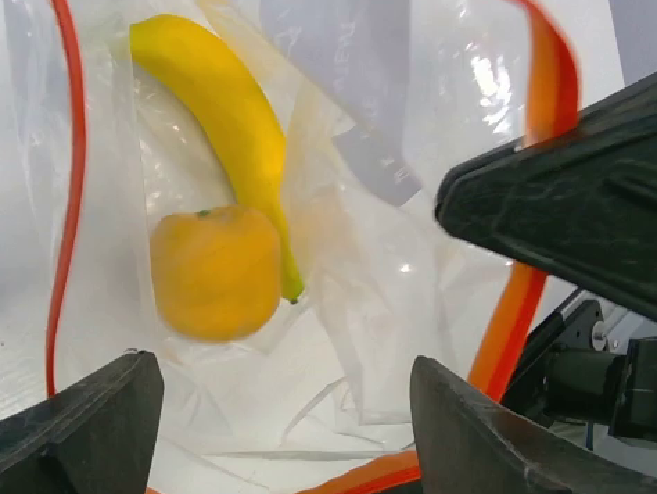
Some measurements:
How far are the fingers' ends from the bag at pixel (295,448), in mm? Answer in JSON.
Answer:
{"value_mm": 242}
